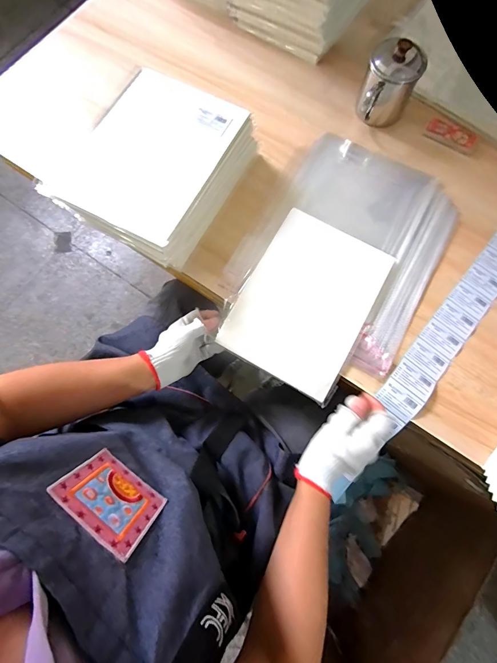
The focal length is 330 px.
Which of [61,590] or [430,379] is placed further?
[430,379]

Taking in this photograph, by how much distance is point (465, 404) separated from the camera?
48.6cm

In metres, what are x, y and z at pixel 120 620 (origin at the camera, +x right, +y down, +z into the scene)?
(-0.081, 0.184, 0.208)

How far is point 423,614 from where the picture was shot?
80.2 cm

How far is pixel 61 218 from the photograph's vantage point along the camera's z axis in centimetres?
149.1

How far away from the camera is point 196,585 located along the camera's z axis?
0.828 ft

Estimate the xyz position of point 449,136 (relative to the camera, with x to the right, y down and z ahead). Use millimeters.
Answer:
(362, -351, 591)

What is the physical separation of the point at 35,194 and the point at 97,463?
163.8 cm

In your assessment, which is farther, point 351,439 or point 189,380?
point 189,380

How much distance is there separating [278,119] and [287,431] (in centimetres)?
57.4

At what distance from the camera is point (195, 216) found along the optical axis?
49.9 cm

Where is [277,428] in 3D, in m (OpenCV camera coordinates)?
(0.050, 0.165, 0.557)

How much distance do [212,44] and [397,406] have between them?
2.466 ft

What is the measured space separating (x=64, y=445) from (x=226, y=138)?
1.506 ft

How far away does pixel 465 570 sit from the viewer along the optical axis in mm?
773

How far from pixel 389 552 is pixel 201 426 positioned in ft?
3.089

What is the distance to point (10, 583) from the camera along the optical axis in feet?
0.610

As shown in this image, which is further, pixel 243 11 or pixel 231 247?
pixel 243 11

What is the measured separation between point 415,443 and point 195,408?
0.739 metres

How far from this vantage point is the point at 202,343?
1.810ft

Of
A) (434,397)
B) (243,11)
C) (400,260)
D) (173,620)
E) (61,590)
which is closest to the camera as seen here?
(61,590)

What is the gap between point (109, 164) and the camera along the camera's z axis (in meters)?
0.766

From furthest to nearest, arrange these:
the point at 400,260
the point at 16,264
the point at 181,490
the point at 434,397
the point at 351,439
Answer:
1. the point at 16,264
2. the point at 400,260
3. the point at 434,397
4. the point at 351,439
5. the point at 181,490
